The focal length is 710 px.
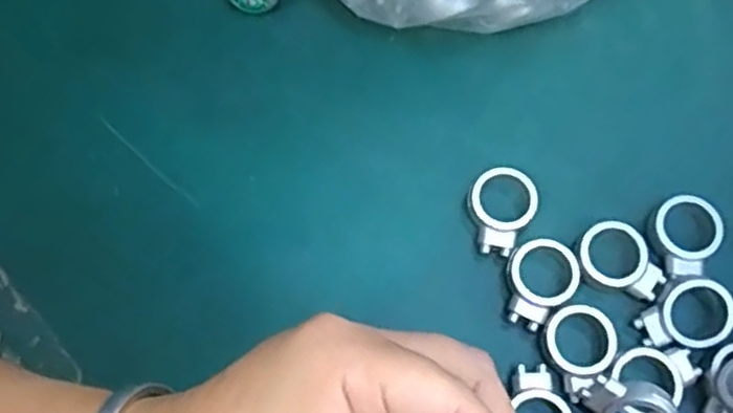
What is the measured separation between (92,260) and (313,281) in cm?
8.8

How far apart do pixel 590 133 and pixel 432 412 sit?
155 mm

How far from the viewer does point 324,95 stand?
30.5cm

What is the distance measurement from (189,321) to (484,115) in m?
0.145

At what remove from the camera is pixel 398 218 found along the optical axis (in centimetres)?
28.7

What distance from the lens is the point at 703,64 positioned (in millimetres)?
307

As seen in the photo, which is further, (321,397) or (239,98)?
(239,98)

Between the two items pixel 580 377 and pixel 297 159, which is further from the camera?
pixel 297 159

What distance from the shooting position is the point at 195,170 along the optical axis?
294 millimetres

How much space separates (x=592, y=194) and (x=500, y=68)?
0.214 feet

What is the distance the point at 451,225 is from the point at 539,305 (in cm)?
4.6

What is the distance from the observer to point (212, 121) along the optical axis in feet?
0.995

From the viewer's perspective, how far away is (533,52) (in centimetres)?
30.3

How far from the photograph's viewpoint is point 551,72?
301 mm

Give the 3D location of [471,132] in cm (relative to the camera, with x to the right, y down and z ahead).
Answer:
(4.4, -3.1, 29.5)

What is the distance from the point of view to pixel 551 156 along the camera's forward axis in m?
0.291

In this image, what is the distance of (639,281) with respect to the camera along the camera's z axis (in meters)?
0.269

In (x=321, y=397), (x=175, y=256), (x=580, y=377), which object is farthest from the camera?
(x=175, y=256)

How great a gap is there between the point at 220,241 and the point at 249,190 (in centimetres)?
2.4

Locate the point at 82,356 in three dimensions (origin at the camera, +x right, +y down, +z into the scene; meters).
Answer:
(-0.107, 0.057, 0.270)

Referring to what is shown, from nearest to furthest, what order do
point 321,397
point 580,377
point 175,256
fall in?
point 321,397, point 580,377, point 175,256

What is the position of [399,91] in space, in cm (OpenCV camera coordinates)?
(1.4, -4.9, 30.4)
